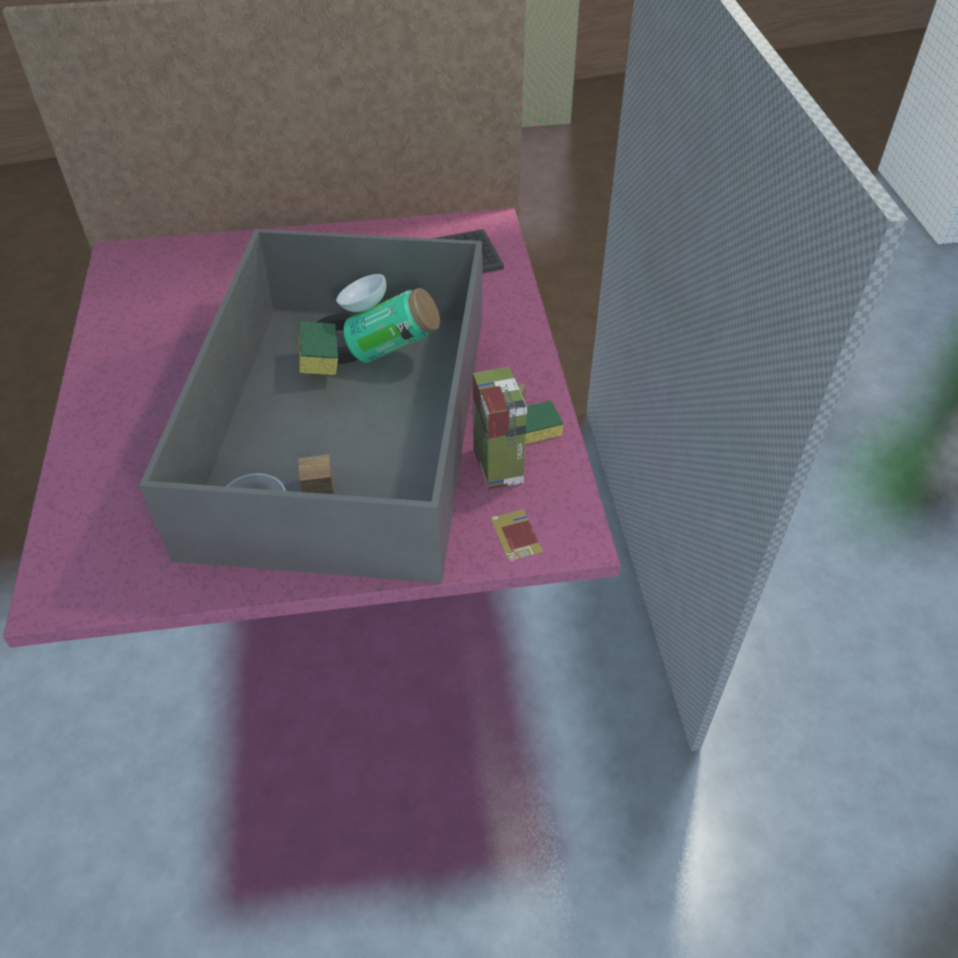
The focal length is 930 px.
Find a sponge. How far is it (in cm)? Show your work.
Location: (317, 348)
Edges: (299, 348), (336, 348)
Size in the image = 336 - 299 = 37 px
Actual size: about 6.2 cm
Depth = focal length * actual size / size in the image = 930 * 6.2 / 37 = 155.8 cm
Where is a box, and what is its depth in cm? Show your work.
Location: (499, 427)
Edges: (499, 369), (501, 486)
Size in the image = sqrt((501 - 499)^2 + (486 - 369)^2) = 117 px
Actual size: about 18.5 cm
Depth = focal length * actual size / size in the image = 930 * 18.5 / 117 = 147.1 cm
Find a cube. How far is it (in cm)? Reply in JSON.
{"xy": [316, 474], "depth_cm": 141.1}
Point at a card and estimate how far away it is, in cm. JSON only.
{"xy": [516, 535], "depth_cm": 139.4}
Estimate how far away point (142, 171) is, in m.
1.802
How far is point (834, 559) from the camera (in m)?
2.175
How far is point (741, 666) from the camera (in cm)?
198.9
